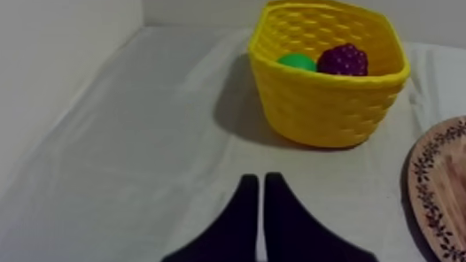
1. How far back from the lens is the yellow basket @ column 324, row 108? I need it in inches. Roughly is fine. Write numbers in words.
Fourteen inches
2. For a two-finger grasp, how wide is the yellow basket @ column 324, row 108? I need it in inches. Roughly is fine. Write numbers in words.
Seven inches
